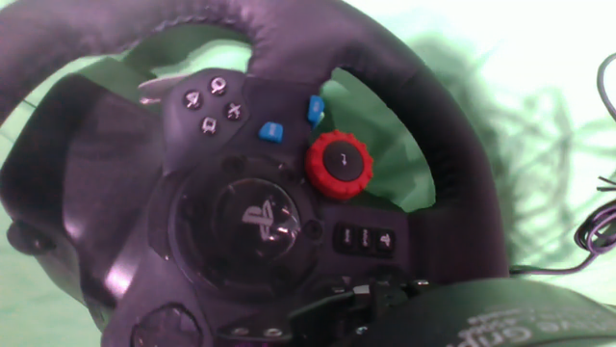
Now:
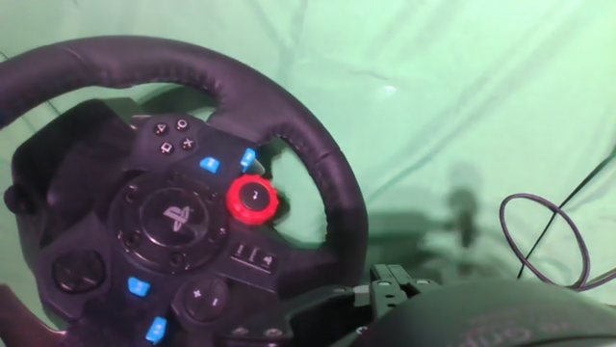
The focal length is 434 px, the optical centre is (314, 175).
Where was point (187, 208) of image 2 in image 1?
[267, 203]
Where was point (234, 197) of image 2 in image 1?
[318, 169]
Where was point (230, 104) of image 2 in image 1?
[271, 39]
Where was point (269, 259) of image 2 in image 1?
[386, 238]
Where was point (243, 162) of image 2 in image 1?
[311, 116]
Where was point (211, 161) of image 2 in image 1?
[272, 127]
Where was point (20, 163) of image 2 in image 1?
[12, 191]
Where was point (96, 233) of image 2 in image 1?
[166, 276]
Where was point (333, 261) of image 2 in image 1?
[463, 217]
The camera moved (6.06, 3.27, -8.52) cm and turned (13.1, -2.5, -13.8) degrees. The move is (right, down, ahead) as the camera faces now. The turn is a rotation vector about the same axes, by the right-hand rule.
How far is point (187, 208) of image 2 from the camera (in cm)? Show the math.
In image 1: (267, 203)
Lens distortion: small
Without the rotation = (267, 203) rotated by (-13.1, 2.5, 13.8) degrees = (267, 294)
Shift in y = 294 − 208 = 86 px
Pixels from centre = 294 − 175 = 119 px
Depth = (focal length × move down − pixels from centre × move ahead) / shift = (434 × 3.27 − 119 × (-8.52)) / 86 = (1419.18 − (-1013.88)) / 86 = 2433.06 / 86 = 28.3 cm
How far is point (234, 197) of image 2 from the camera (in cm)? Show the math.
In image 1: (318, 169)
Lens distortion: small
Without the rotation = (318, 169) rotated by (-13.1, 2.5, 13.8) degrees = (326, 272)
Shift in x = 326 − 234 = 92 px
Pixels from centre = 326 − 314 = 12 px
Depth = (focal length × move right − pixels from centre × move ahead) / shift = (434 × 6.06 − 12 × (-8.52)) / 92 = (2630.04 − (-102.24)) / 92 = 2732.28 / 92 = 29.7 cm
